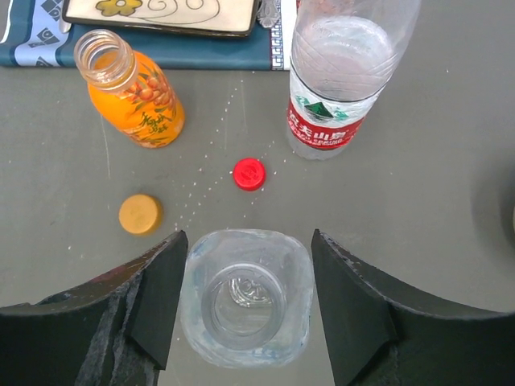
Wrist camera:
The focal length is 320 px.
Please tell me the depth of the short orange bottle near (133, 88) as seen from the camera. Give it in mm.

240 millimeters

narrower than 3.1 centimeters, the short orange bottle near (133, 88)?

no

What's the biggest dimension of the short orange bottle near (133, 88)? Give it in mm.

115 millimeters

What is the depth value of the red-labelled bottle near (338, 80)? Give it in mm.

175 millimeters

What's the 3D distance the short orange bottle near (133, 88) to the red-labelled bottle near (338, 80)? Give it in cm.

15.6 centimeters

